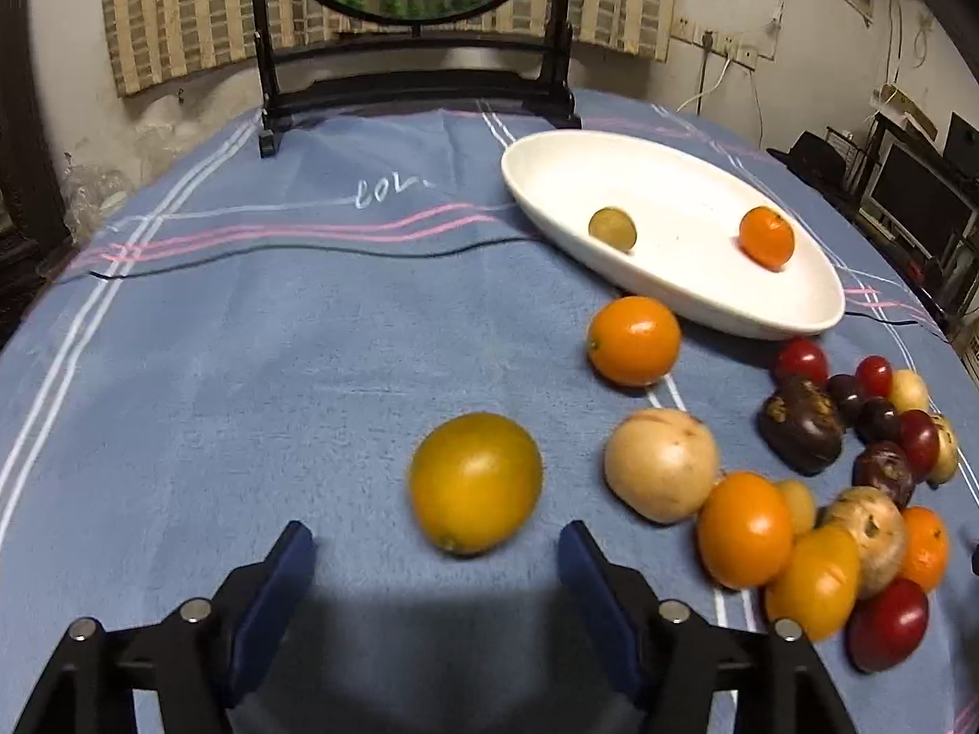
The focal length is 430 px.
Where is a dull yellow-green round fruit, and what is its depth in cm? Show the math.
Position in the image: (475, 473)
Edge pixels: (414, 512), (538, 450)
Span in the image = √((538 − 414)² + (512 − 450)²) = 139 px
Actual span ≈ 3.8 cm
Depth = focal length × actual span / span in the image = 430 × 3.8 / 139 = 11.8 cm
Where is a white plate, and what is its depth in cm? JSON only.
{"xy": [687, 208], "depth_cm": 26.8}
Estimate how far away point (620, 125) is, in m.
0.410
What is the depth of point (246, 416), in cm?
15.7
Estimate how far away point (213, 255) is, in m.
0.221
